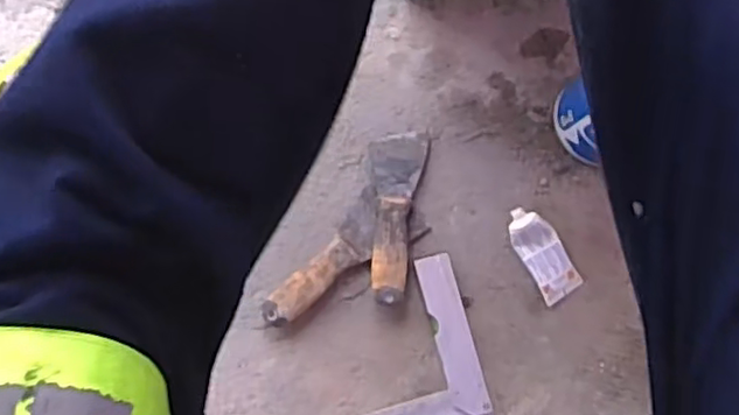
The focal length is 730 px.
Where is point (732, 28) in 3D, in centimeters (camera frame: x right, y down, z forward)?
(13.0, -6.4, 25.9)

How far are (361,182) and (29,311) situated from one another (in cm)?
52.8

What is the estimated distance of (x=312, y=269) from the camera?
2.275 ft

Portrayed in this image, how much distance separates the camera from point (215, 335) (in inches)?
10.56

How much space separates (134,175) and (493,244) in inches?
21.81

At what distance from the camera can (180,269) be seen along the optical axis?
229 millimetres

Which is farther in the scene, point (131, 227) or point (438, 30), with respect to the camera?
point (438, 30)

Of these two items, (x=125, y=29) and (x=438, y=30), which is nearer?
(x=125, y=29)

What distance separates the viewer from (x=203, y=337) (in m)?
0.261

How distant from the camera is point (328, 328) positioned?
705 mm

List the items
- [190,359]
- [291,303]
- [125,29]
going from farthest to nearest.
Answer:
1. [291,303]
2. [190,359]
3. [125,29]

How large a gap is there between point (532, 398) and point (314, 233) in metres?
0.267

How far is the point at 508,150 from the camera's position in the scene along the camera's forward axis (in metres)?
0.744

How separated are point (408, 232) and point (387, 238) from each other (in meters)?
0.025

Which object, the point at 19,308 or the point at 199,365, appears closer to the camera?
the point at 19,308

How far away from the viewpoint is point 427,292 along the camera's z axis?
2.311 ft

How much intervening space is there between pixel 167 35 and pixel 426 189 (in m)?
0.539

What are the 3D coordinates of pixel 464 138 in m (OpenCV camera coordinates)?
(0.096, -0.070, 0.742)

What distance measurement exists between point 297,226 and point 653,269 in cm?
47.1

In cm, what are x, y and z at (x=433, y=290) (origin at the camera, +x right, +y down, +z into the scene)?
(6.2, 8.0, 70.3)

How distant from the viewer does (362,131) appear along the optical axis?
0.736 meters

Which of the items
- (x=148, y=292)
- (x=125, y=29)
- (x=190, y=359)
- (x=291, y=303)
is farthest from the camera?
(x=291, y=303)

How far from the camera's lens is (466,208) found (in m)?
0.738
